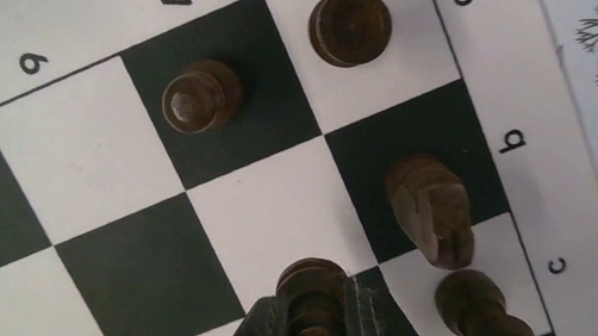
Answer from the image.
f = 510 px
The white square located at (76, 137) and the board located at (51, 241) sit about 28 mm from each other.
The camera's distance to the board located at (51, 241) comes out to 129 mm.
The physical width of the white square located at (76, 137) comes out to 36 mm.
